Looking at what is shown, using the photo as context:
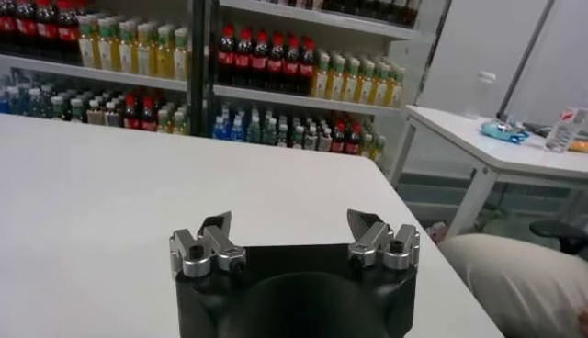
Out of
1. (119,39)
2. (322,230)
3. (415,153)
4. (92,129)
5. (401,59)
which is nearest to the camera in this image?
(322,230)

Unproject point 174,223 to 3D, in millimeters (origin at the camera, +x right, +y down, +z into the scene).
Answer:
(-155, 64, 383)

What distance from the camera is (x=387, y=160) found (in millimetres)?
1622

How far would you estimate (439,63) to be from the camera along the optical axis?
1996mm

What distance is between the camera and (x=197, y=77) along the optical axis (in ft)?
4.02

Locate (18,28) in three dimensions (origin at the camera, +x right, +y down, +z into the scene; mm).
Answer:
(-1072, -553, 1168)

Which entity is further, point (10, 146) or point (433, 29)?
point (433, 29)

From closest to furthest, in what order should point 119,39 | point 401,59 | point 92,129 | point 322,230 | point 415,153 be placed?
point 322,230 → point 92,129 → point 119,39 → point 401,59 → point 415,153

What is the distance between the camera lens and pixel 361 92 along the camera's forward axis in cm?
143.3

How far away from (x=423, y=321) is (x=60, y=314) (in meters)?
0.34

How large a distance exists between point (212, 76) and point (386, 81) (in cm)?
79.4

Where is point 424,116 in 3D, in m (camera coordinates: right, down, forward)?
(0.497, -0.222, 1.193)

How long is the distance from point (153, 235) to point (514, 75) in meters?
2.52

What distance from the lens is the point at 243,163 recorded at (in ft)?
1.83

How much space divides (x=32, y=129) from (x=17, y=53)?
39.81 inches

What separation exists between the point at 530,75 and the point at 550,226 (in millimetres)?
1792

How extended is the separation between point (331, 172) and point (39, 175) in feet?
1.50

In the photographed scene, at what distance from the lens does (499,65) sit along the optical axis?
6.702ft

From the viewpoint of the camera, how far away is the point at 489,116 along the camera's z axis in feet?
7.26

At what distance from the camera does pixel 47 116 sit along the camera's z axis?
1.31 m

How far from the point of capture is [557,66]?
2.07 metres

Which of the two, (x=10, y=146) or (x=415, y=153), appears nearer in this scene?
(x=10, y=146)
